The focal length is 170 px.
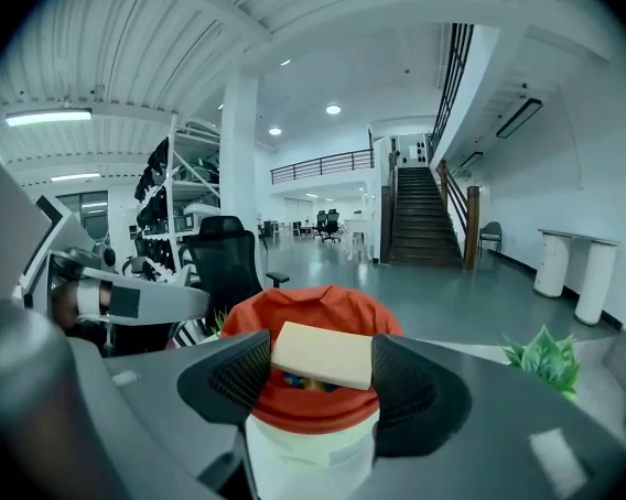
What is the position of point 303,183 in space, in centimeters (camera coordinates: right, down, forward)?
(-36.6, -247.9, 598.8)

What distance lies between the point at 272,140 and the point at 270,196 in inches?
93.17

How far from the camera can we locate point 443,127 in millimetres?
2598

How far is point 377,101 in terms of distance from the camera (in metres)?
3.940

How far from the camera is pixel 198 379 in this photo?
40 mm

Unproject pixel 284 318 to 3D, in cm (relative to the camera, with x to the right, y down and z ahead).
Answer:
(-4.0, 9.5, 22.0)

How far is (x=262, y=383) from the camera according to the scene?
78 mm

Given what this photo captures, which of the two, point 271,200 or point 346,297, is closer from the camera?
point 346,297

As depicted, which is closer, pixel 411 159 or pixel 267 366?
pixel 267 366

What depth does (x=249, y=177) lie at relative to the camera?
1.441 metres

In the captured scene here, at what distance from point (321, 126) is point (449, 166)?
178.77 inches

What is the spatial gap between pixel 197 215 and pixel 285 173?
5.749m

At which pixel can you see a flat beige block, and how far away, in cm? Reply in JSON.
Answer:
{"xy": [320, 355], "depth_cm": 8.7}

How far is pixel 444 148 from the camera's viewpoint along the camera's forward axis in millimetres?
2610

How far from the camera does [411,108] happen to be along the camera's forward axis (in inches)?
147.19

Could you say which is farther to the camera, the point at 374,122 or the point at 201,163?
the point at 374,122

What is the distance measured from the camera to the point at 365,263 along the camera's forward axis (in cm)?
263.1

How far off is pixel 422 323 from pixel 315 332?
4.733 feet
